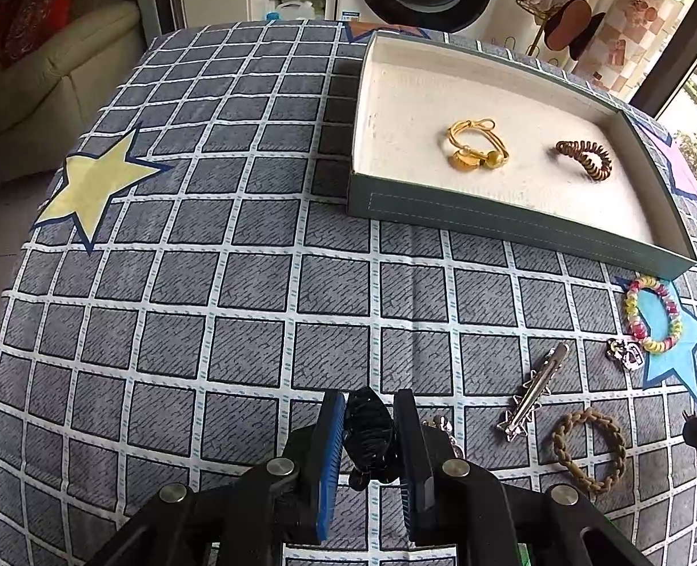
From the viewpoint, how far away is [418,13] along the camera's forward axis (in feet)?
3.168

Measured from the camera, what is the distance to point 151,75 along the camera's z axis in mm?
287

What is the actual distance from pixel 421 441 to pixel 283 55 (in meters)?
0.366

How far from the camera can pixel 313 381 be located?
0.165 metres

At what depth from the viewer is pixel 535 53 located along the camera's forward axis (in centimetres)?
105.6

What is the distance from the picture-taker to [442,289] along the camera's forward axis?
7.57 inches

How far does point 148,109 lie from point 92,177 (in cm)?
8.5

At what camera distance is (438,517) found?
6.1 cm

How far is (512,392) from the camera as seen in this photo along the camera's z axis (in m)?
0.167

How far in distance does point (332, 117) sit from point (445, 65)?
145 millimetres

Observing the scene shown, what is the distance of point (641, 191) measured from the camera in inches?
9.98

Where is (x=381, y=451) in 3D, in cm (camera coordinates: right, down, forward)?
(1.1, 5.7, 10.9)

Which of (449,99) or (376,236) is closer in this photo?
(376,236)

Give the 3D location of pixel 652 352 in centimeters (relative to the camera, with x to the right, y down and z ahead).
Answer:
(21.7, 4.5, 18.0)

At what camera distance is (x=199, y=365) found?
0.164m

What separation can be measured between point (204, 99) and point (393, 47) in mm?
182

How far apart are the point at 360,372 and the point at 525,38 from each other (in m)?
1.539

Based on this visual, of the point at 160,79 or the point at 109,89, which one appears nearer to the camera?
the point at 160,79

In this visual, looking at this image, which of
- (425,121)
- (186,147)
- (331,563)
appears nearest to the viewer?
(331,563)

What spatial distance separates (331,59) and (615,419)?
382 mm

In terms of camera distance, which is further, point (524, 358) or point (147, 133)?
point (147, 133)

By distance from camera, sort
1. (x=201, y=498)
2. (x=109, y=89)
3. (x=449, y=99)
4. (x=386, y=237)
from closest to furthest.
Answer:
(x=201, y=498) < (x=386, y=237) < (x=449, y=99) < (x=109, y=89)

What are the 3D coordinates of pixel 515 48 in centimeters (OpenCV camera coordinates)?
(67.2, -100.2, 111.7)
